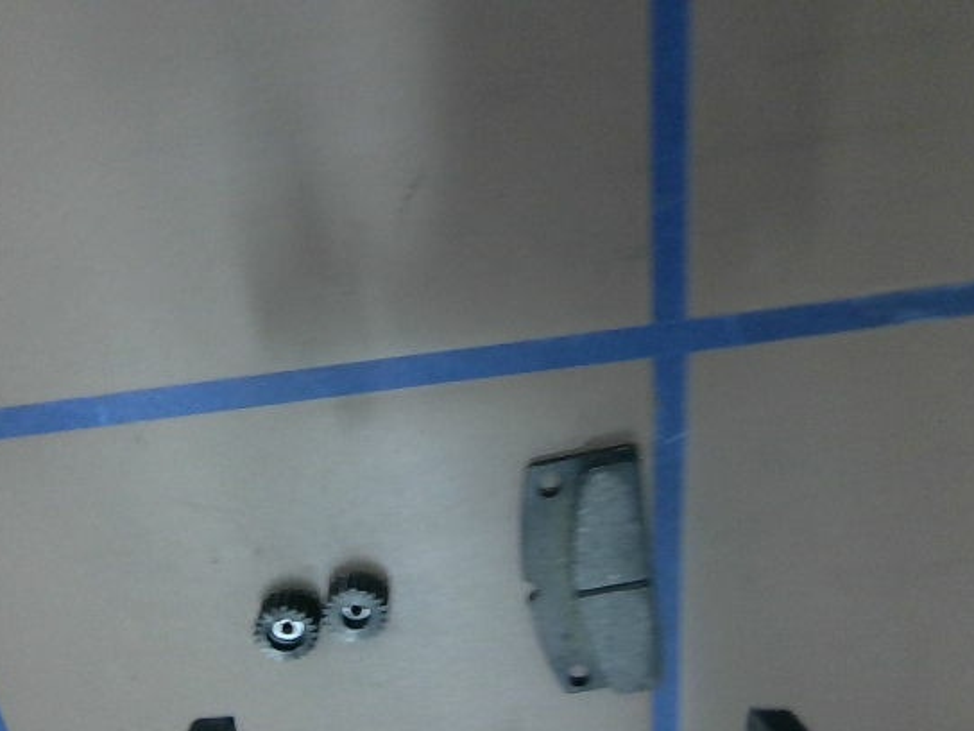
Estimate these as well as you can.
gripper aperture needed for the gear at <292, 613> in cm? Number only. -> 2.0
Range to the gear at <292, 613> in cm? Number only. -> 27.2
